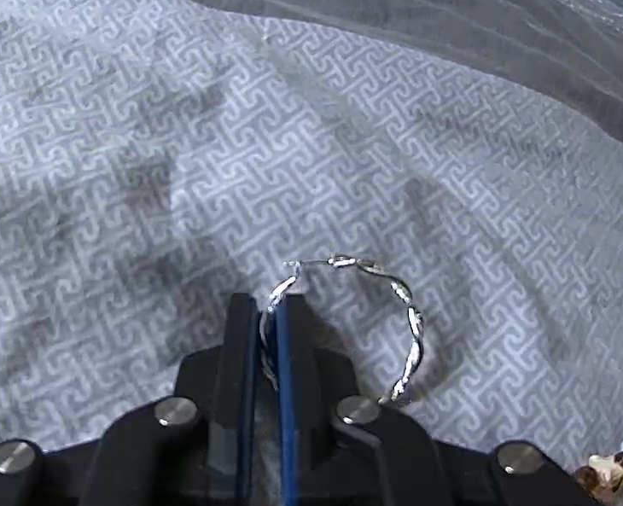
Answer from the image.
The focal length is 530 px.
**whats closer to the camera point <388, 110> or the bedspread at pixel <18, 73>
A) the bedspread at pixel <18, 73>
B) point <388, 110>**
A)

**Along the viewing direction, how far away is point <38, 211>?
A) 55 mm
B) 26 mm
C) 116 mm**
C)

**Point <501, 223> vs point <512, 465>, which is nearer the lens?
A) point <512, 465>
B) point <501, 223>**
A)

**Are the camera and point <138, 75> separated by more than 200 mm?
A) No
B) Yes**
A)

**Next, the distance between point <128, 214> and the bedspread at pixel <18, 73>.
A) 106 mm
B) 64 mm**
B)

